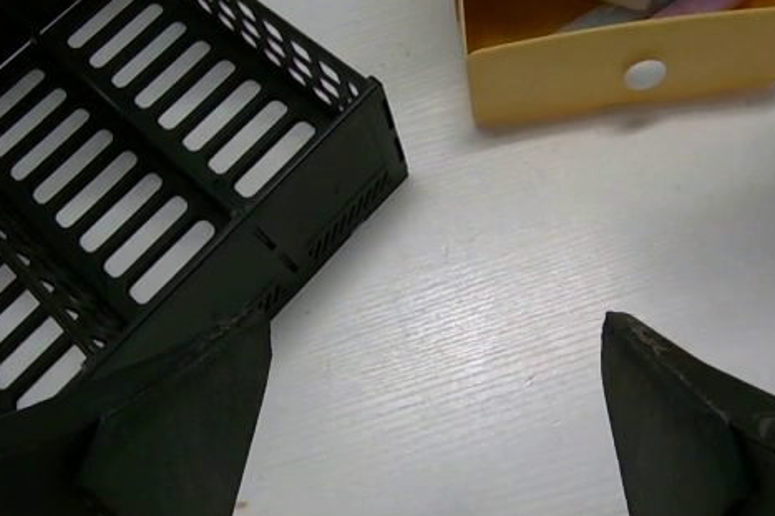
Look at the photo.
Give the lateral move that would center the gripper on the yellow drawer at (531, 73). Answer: Right by 0.04 meters.
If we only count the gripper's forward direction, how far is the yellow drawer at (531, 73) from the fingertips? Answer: 0.21 meters.
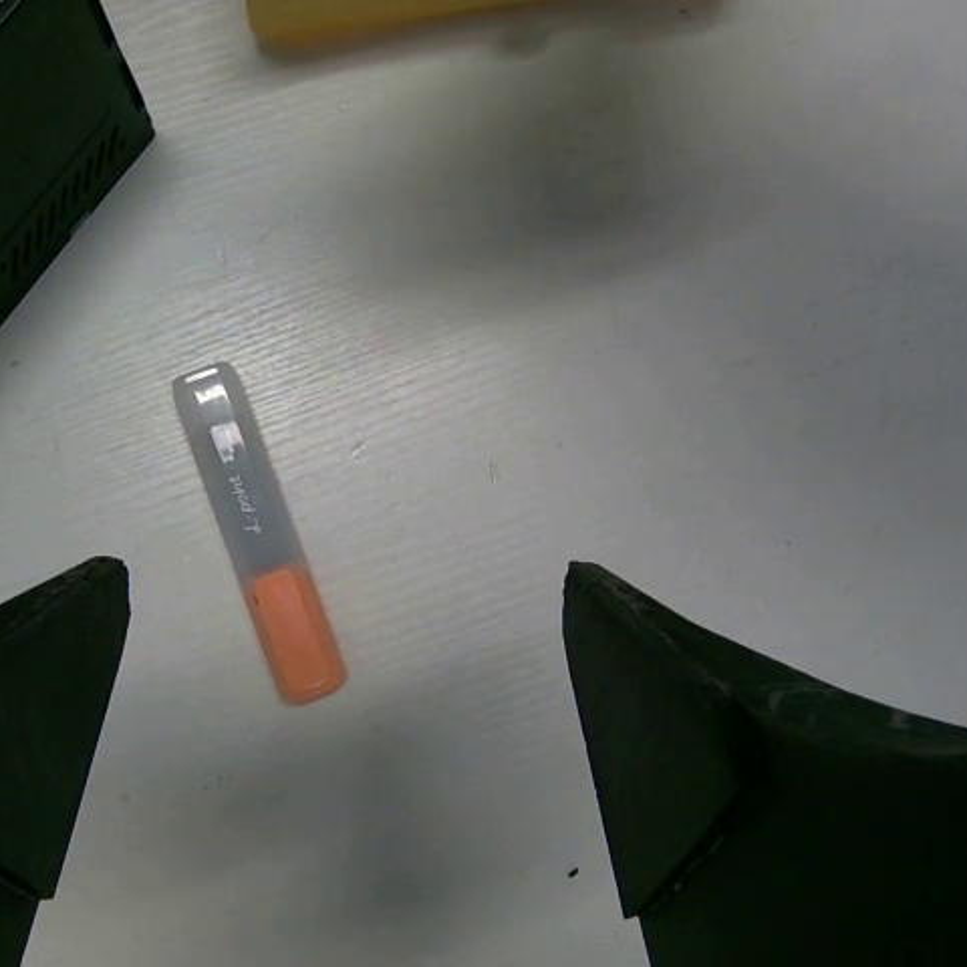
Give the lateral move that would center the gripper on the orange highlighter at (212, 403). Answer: Left by 0.05 meters.
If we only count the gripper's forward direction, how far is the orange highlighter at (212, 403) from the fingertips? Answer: 0.12 meters.
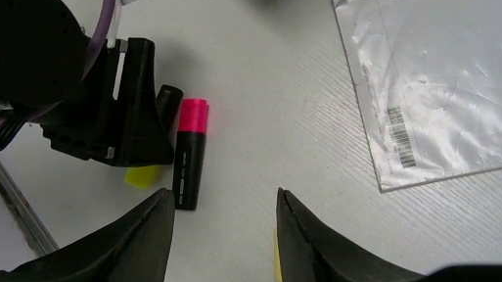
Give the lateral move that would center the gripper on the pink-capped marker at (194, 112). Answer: Left by 0.04 meters.
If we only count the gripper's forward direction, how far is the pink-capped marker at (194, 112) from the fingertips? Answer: 0.18 meters.
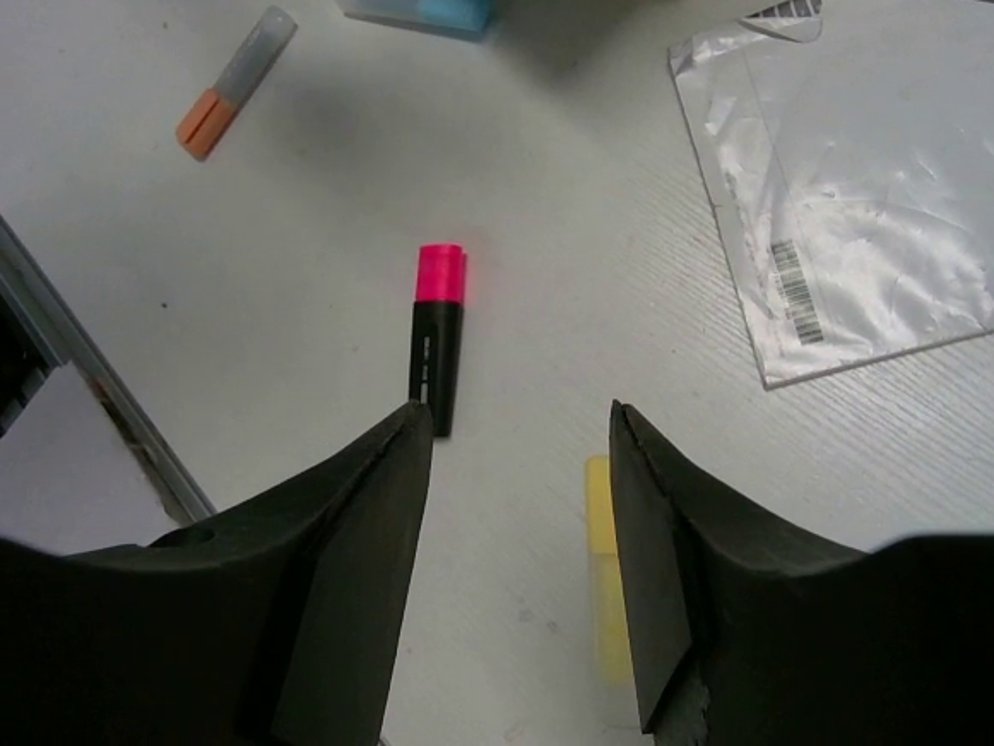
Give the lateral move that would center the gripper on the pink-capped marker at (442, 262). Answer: Left by 0.05 meters.
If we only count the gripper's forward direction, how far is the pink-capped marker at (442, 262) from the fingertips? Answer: 0.18 meters.
